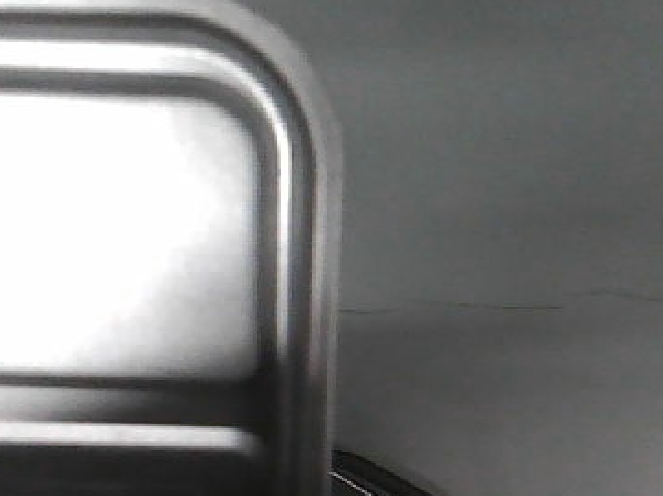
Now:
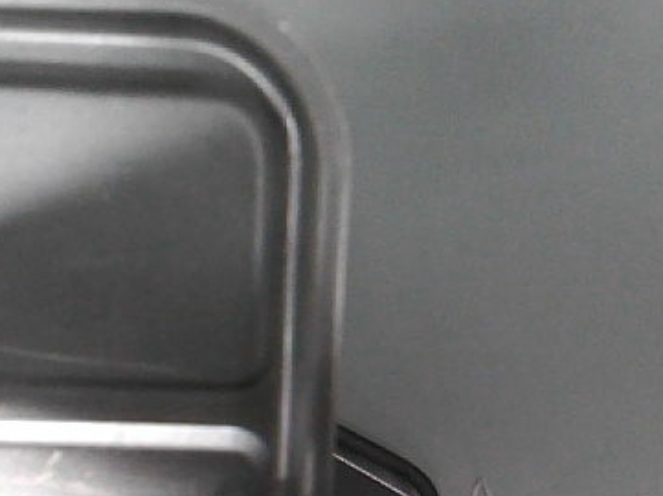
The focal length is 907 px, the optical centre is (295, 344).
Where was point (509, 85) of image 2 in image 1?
[560, 136]
